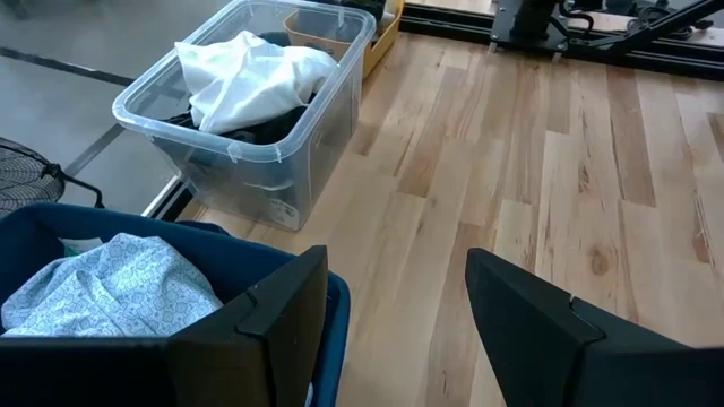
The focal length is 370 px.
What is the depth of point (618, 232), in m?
0.420
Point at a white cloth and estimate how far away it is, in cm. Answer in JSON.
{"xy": [252, 78], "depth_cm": 35.9}
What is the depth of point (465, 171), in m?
0.479
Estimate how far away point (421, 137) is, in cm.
52.0
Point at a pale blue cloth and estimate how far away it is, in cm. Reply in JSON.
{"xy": [127, 289], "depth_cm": 24.5}
